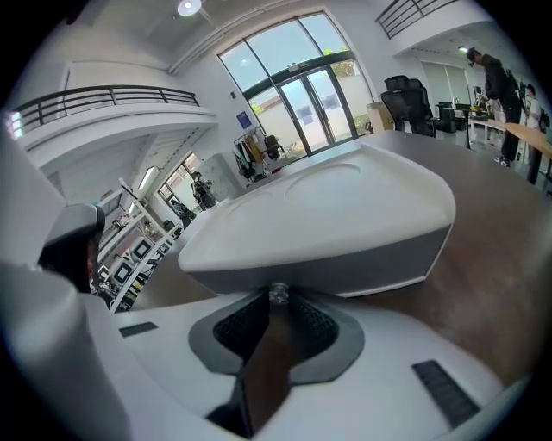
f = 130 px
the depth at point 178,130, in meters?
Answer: ~2.54 m
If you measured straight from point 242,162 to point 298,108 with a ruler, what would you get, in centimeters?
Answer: ~243 cm
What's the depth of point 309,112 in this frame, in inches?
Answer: ~128 in
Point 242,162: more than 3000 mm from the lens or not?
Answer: yes
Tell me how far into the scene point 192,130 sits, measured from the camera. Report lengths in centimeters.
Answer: ~313 cm
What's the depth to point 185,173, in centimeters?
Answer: ~439 cm
